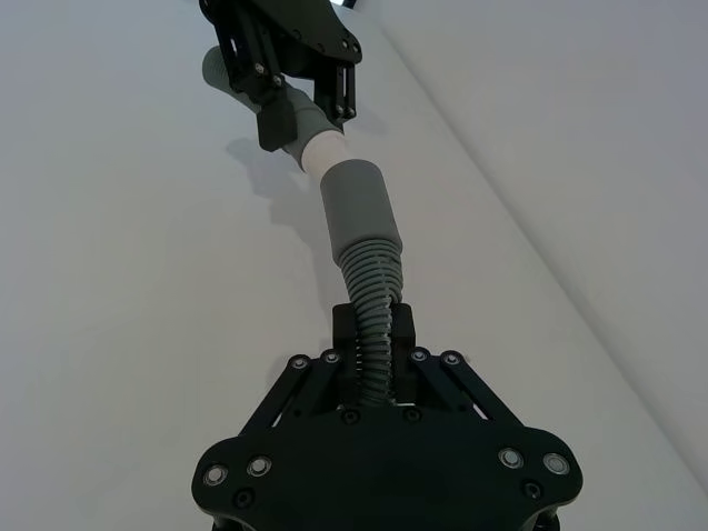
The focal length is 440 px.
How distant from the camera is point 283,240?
30.9 cm

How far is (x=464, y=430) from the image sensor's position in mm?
116

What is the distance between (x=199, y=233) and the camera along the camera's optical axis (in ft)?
0.93

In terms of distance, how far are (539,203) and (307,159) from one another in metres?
0.41

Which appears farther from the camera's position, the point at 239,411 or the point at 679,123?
the point at 679,123

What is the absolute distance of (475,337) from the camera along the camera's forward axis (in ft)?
1.17

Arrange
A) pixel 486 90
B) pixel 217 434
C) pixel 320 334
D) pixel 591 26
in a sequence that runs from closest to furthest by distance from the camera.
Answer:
pixel 217 434
pixel 320 334
pixel 591 26
pixel 486 90

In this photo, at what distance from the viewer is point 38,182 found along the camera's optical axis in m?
0.26

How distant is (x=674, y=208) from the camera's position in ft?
1.32

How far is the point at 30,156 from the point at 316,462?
0.914 ft

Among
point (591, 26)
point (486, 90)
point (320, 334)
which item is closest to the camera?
point (320, 334)

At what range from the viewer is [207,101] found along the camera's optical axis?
36.8 cm

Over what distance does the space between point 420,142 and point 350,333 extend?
0.43 metres

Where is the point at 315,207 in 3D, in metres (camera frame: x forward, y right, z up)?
(0.342, -0.030, 0.046)

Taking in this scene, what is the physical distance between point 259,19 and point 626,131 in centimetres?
39.8

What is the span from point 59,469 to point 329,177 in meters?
0.16

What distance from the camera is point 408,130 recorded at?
54.8 cm

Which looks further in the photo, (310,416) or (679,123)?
(679,123)

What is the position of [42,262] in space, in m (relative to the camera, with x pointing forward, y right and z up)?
(0.231, -0.166, 0.001)

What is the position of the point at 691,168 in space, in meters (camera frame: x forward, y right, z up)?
(0.392, 0.307, 0.089)

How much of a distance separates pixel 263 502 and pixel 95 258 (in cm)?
20.0

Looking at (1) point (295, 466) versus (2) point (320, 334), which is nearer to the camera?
(1) point (295, 466)

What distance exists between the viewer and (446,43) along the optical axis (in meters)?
0.65
